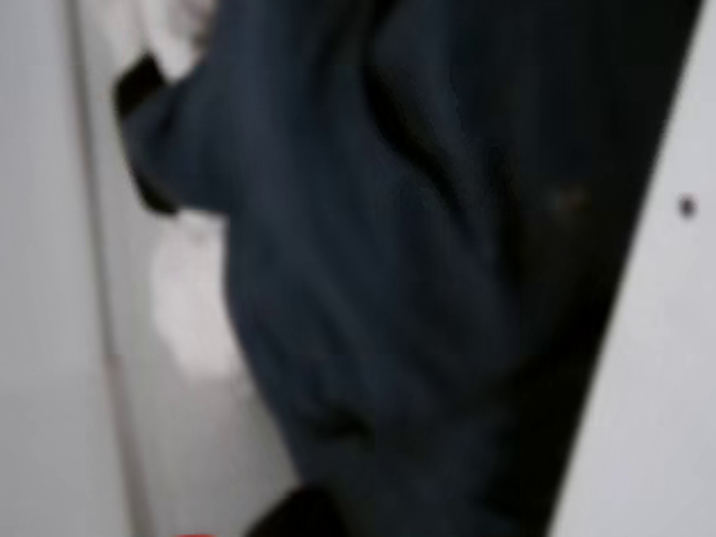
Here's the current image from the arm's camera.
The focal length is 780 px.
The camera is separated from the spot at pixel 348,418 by 73.8 centimetres.
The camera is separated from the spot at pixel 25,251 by 135.6 centimetres.
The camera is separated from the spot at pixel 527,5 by 39.2 centimetres.
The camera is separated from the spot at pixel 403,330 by 57.1 centimetres.
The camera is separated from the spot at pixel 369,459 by 82.3 centimetres.
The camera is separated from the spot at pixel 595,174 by 42.7 centimetres.
